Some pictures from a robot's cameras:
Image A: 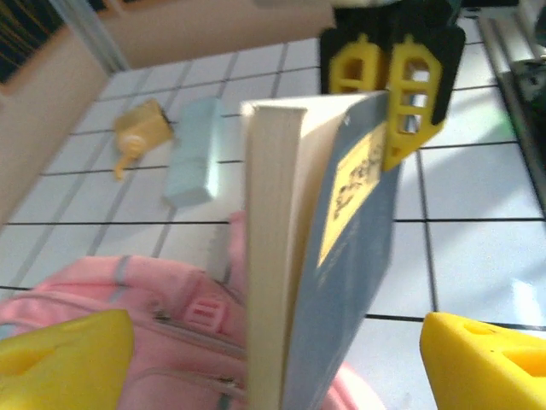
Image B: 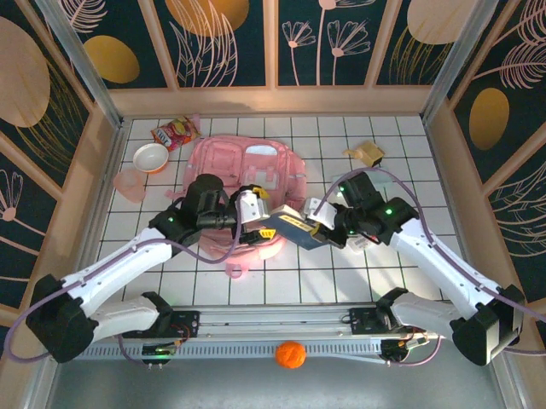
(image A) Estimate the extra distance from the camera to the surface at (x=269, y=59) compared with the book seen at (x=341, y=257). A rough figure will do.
48 cm

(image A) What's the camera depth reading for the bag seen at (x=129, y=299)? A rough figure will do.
34 cm

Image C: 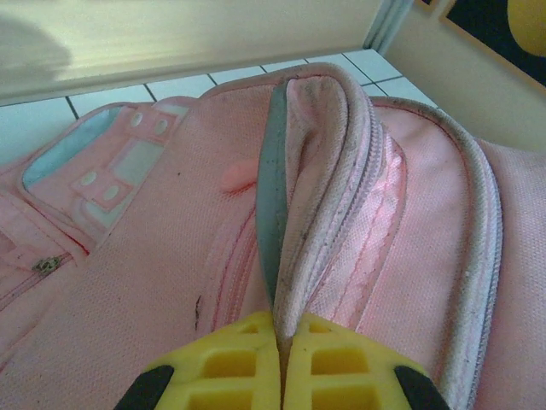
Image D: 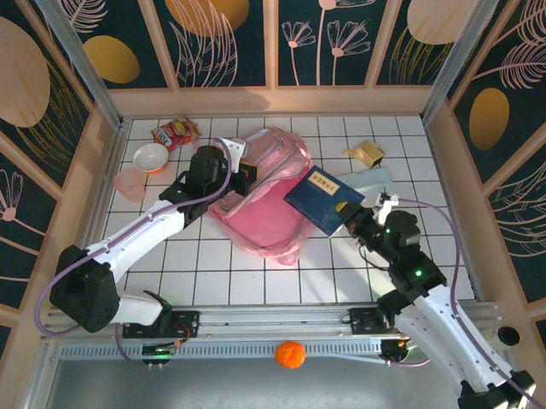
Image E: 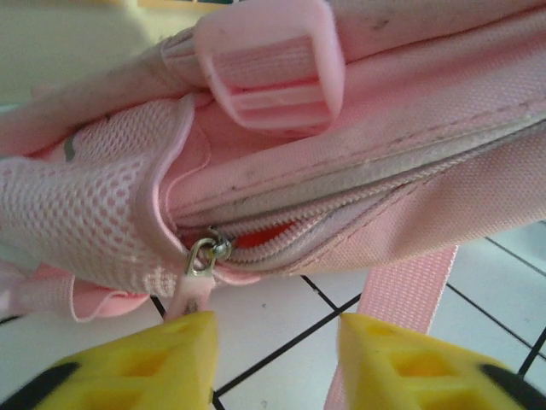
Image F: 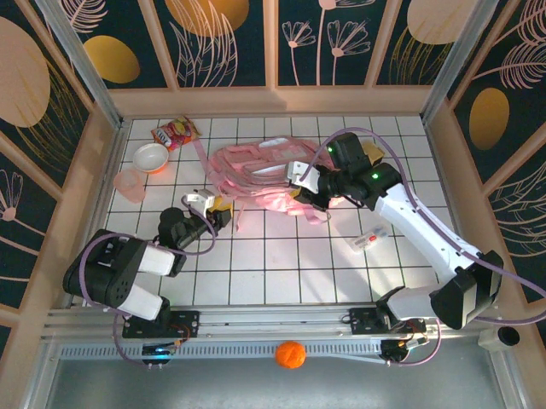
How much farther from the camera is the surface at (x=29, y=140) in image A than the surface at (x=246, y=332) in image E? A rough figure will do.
39 cm

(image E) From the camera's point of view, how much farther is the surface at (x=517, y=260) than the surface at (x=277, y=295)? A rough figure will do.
8 cm

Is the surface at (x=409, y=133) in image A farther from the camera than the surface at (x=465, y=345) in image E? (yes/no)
no

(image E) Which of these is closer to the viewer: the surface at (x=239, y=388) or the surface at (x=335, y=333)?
the surface at (x=239, y=388)

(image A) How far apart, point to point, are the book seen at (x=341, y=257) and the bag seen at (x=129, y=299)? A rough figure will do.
28 cm

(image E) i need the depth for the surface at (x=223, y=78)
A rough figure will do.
9 cm

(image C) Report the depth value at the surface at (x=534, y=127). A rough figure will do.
58 cm

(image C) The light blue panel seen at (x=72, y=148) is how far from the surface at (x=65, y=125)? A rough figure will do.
7 cm

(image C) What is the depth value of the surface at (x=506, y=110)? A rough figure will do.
61 cm

